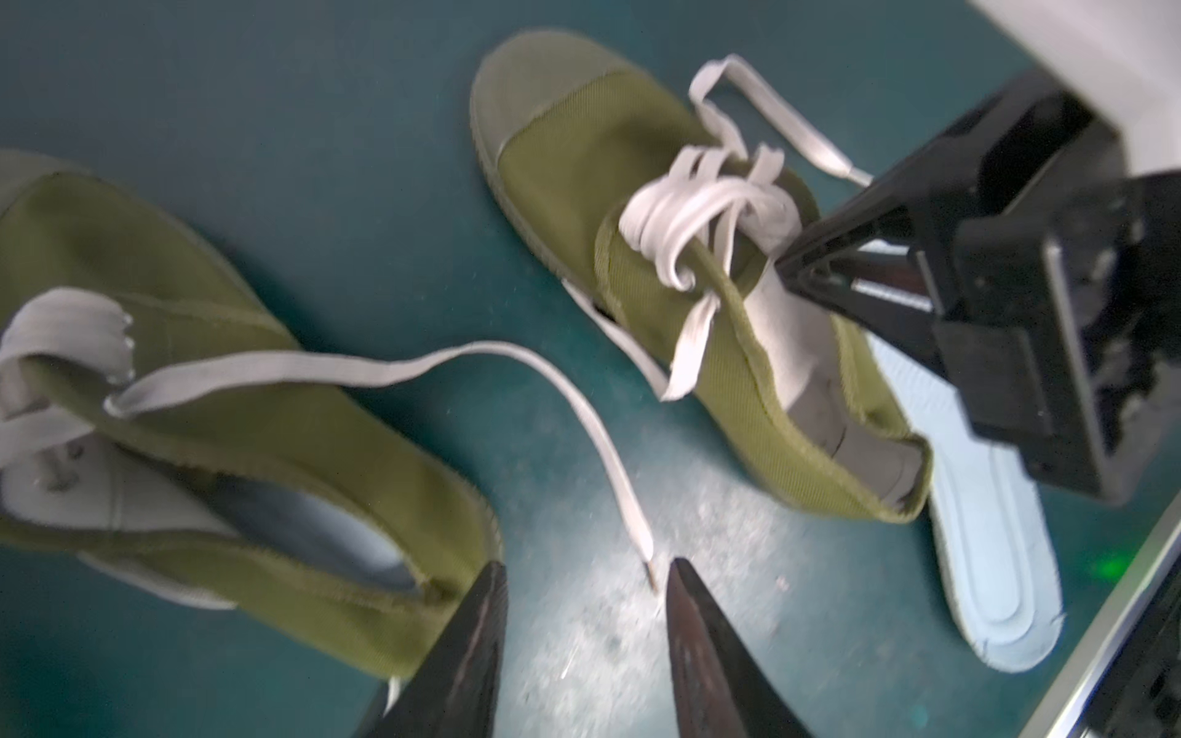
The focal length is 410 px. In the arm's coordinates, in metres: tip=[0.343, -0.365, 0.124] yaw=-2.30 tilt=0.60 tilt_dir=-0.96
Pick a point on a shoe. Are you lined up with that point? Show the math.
Shoe: at (612, 175)
Spot straight below the gripper: (550, 496)
Gap right in the picture ≈ 0.022 m
Gap up in the picture ≈ 0.131 m
Picture right, in the arm's axes = (cos(yaw), sin(yaw)) = (cos(-2.30), sin(-2.30)) = (-0.666, -0.746)
Picture up, in the arm's axes = (-sin(yaw), cos(yaw)) = (0.746, -0.666)
Move = gap right × picture right + gap up × picture up = 0.022 × (-0.666, -0.746) + 0.131 × (0.746, -0.666) = (0.083, -0.104) m
New position = tip + move = (0.343, -0.365) + (0.083, -0.104) = (0.426, -0.469) m
Distance to move = √(0.083² + (-0.104)²) = 0.133 m
Lined up (within 0.02 m)? 0.133 ≥ 0.02, so no
